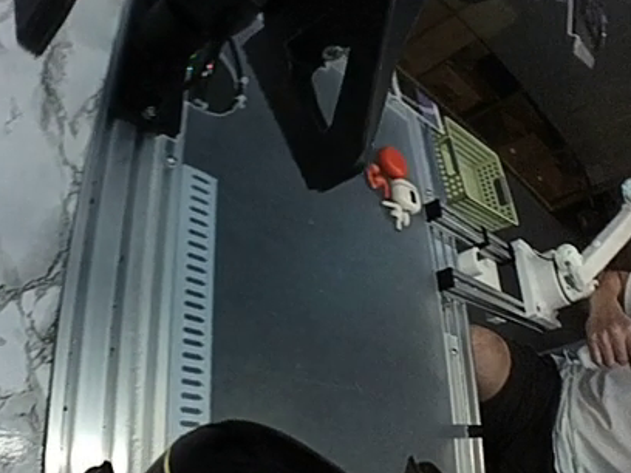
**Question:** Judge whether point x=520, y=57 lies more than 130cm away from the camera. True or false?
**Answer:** True

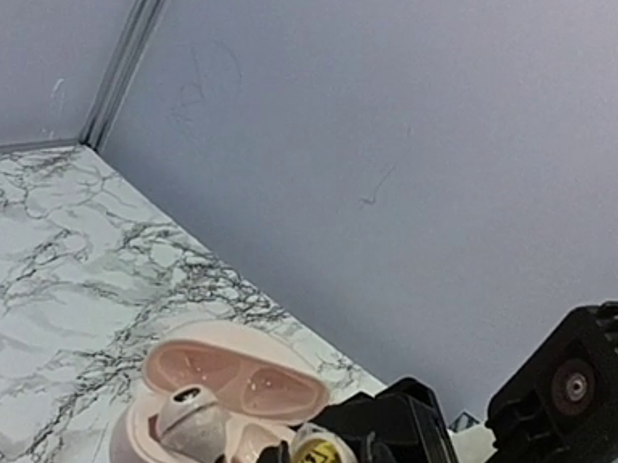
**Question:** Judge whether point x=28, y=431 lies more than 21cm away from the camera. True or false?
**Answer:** True

